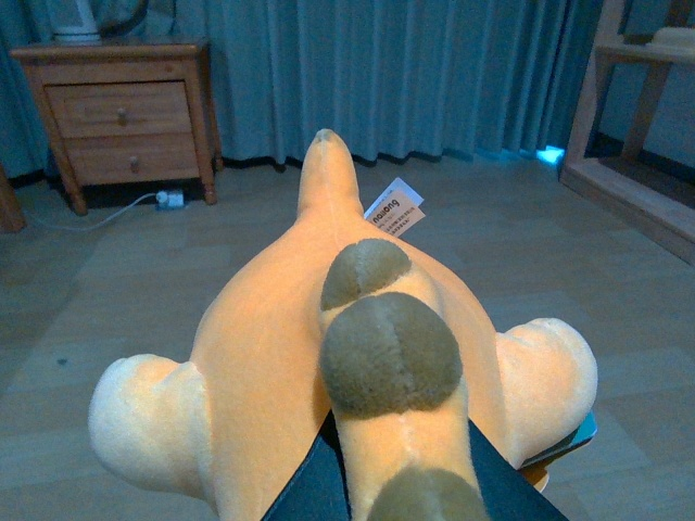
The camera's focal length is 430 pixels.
depth from camera for point (235, 447)
Use centimetres.
11.9
Depth reading at point (404, 320)? Use centimetres.
6.8
What distance is point (572, 312) from the camera at? Use centimetres.
100.4
